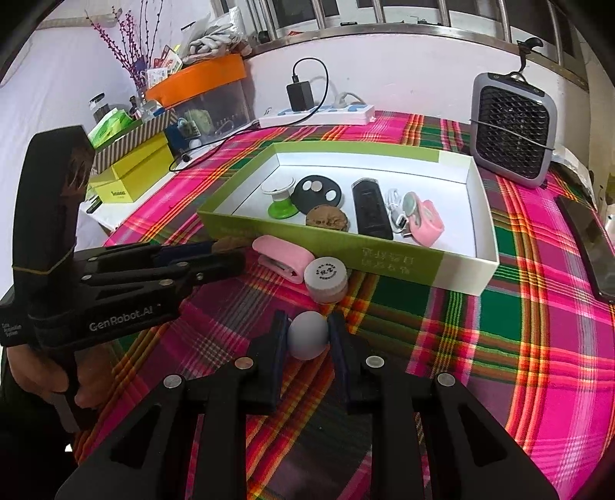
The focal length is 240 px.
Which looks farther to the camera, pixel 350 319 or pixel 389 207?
pixel 389 207

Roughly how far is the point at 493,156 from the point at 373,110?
0.911ft

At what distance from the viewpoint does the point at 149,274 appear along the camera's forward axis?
10.6cm

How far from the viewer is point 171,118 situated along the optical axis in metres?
0.395

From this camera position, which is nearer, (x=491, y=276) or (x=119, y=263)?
(x=491, y=276)

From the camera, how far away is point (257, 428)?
4.17 inches

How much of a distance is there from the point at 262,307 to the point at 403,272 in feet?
0.324

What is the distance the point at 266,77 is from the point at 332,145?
1.491 feet

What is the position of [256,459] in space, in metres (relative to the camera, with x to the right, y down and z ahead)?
(-0.027, 0.110, 0.093)

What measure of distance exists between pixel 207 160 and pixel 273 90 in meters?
0.305

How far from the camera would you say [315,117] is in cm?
41.3

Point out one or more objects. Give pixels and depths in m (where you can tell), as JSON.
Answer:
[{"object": "small white jar", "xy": [327, 279], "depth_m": 0.143}, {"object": "small white ball", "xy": [308, 340], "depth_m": 0.108}, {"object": "dark phone", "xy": [592, 239]}]

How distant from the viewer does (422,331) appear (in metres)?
0.126

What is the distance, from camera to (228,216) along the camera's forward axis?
0.597ft

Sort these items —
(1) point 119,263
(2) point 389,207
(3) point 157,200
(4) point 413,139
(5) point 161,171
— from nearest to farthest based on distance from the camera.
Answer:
(1) point 119,263 < (2) point 389,207 < (4) point 413,139 < (3) point 157,200 < (5) point 161,171

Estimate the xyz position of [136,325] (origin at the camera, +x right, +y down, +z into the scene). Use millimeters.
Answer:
(-76, 30, 83)

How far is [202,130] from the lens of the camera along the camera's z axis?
0.490m

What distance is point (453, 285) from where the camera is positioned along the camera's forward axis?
0.435 ft
